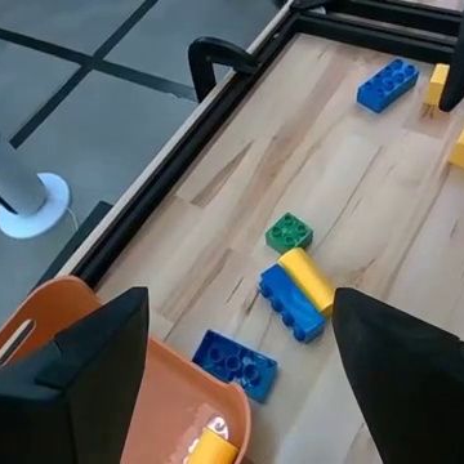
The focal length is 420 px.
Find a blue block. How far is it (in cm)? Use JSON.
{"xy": [230, 361], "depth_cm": 34.3}
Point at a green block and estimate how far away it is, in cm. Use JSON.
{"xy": [289, 233], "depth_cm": 39.0}
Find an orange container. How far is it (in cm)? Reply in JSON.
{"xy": [186, 401], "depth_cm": 34.8}
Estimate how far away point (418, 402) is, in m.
0.073
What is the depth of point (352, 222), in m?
0.406
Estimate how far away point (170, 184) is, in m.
0.465
